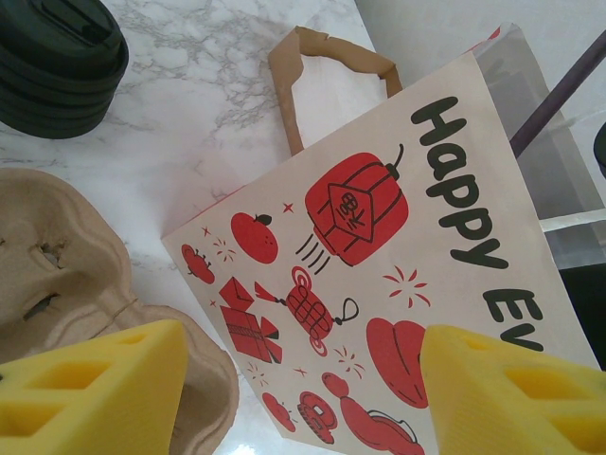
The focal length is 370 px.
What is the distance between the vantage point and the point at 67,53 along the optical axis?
0.738 feet

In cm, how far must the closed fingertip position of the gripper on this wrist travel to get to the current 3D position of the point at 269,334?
19.0

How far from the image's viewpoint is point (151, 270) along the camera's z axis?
30.0cm

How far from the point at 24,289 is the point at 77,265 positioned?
0.104ft

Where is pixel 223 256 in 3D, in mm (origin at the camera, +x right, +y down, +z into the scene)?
(-57, 23, 274)

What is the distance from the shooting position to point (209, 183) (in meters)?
0.36

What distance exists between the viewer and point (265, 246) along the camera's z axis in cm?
24.3

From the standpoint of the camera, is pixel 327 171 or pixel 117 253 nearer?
pixel 327 171

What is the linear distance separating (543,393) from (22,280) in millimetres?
272

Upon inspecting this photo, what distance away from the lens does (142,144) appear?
0.33 metres

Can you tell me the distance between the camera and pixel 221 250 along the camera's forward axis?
0.900 ft

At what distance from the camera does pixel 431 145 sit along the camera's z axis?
0.507 feet

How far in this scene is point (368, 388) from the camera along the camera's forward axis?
23.3cm

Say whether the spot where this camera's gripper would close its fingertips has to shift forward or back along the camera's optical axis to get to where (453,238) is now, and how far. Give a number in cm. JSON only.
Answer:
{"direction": "forward", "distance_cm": 6.8}

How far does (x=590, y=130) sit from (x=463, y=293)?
1.709 ft

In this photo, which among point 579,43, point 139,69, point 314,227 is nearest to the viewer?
point 314,227

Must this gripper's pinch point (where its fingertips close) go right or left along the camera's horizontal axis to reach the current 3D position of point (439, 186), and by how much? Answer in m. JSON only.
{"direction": "right", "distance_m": 0.058}

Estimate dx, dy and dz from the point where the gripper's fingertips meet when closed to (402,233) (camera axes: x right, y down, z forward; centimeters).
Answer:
(4.7, -2.6, 8.2)

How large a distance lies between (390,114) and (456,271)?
77 mm

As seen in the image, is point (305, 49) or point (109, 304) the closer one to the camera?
point (109, 304)

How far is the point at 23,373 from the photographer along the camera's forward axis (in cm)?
6.5

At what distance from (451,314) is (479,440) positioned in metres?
0.12

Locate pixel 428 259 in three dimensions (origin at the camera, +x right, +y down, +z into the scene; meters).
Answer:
(0.060, 0.016, 0.174)

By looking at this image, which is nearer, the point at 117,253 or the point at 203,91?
the point at 117,253

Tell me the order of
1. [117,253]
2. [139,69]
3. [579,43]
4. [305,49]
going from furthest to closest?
1. [579,43]
2. [305,49]
3. [139,69]
4. [117,253]

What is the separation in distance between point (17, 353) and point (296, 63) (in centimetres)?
36.0

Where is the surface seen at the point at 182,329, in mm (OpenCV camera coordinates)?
(-30, 26, 93)
